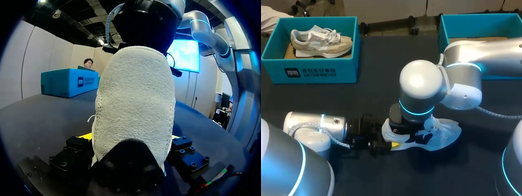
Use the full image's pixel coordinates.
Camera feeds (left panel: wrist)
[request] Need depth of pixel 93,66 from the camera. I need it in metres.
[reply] 2.531 m
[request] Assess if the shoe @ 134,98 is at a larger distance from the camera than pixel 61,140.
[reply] nope
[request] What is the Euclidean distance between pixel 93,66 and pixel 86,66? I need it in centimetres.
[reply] 97.0 cm
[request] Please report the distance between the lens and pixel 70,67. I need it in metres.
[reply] 1.877 m
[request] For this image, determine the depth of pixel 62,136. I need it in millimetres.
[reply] 111 mm
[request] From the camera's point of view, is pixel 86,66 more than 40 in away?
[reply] yep
